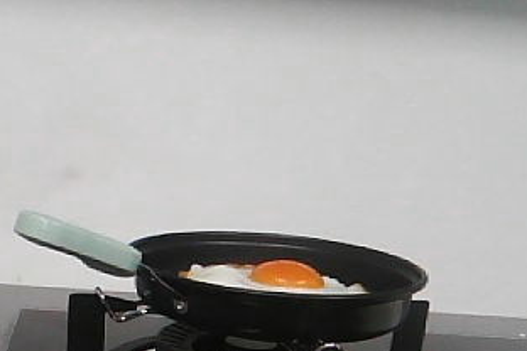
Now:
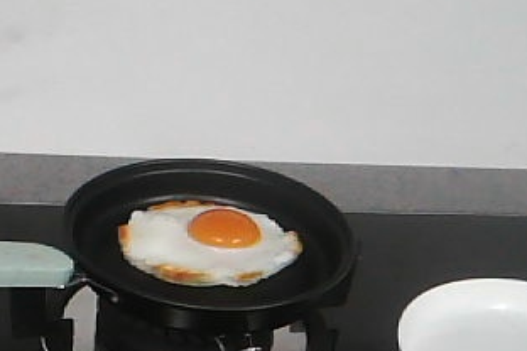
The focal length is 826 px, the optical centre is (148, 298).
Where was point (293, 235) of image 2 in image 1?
[358, 285]
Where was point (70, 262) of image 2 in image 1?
[137, 256]
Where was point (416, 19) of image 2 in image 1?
[449, 166]
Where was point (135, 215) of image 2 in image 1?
[196, 267]
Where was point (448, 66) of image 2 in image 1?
[484, 213]
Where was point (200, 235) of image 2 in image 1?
[262, 278]
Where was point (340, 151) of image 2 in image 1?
hidden
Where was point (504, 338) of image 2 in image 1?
out of view
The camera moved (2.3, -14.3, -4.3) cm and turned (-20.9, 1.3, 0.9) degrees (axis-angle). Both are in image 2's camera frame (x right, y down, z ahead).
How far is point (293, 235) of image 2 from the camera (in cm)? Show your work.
In image 1: (358, 285)
Lens distortion: small
With the camera's turn undone = (358, 285) rotated by (20.9, -1.3, -0.9) degrees = (351, -35)
Shift in y = -35 - 235 = -270 px
Pixels from centre = -35 - 298 = -333 px
Depth = (focal length * move down - pixels from centre * move ahead) / shift = (826 * (-14.3) - (-333) * (-4.3)) / (-270) = (-11811.8 - 1431.9) / (-270) = -13243.7 / (-270) = 49.1 cm
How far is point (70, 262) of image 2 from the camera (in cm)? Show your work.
In image 1: (137, 256)
Lens distortion: small
With the camera's turn undone = (137, 256) rotated by (20.9, -1.3, -0.9) degrees = (113, -66)
Shift in y = -66 - 262 = -328 px
Pixels from centre = -66 - 298 = -364 px
Depth = (focal length * move down - pixels from centre * move ahead) / shift = (826 * (-14.3) - (-364) * (-4.3)) / (-328) = (-11811.8 - 1565.2) / (-328) = -13377 / (-328) = 40.8 cm
